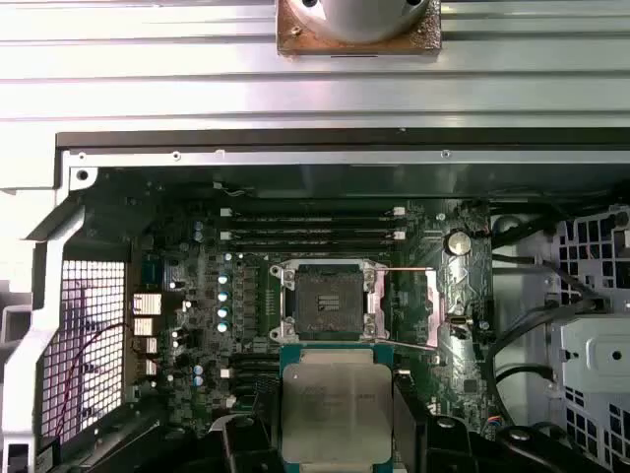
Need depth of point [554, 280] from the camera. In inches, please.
~13.7 inches
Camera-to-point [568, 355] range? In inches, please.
~10.0 inches
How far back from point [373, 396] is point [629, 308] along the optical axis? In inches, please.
~4.4 inches
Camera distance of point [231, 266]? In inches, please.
~13.6 inches
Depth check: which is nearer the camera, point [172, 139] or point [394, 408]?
point [394, 408]
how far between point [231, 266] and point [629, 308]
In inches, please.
~11.7 inches
